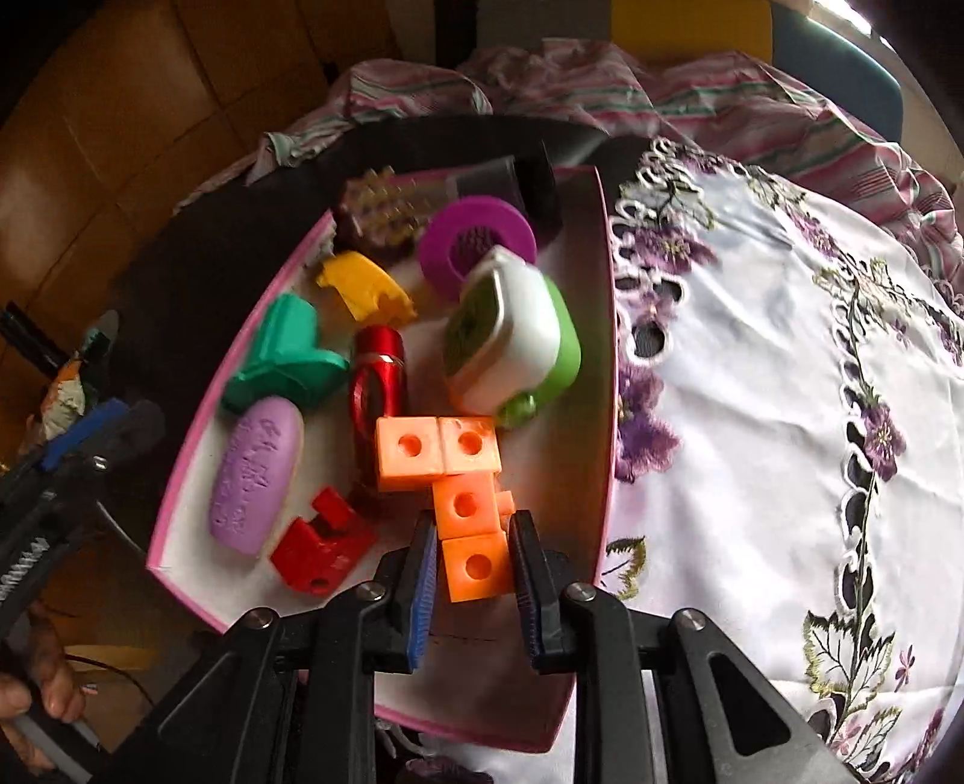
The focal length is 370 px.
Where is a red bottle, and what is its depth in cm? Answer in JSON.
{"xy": [379, 390], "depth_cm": 14.8}
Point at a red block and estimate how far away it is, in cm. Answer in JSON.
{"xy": [316, 553], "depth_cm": 11.1}
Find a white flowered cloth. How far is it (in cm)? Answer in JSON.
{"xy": [788, 496], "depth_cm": 12.1}
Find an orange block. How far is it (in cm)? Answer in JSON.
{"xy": [476, 562], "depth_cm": 10.9}
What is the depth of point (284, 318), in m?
0.167
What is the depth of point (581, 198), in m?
0.207
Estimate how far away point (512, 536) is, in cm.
10.8
